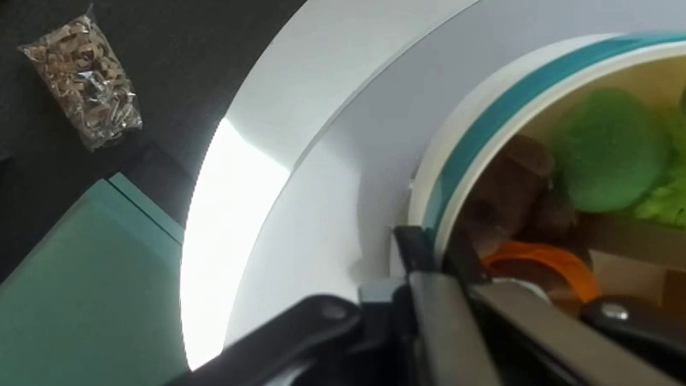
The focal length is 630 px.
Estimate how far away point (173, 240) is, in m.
1.146
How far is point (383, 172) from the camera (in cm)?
23.8
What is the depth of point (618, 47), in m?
0.143
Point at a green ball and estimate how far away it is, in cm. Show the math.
Position in the image: (612, 148)
Edges: (567, 188), (652, 114)
Span in the image = √((652 - 567)² + (188 - 114)²) = 113 px
Actual span ≈ 3.1 cm
Distance from the camera = focal length · actual span / span in the image = 630 · 3.1 / 113 = 17.3 cm
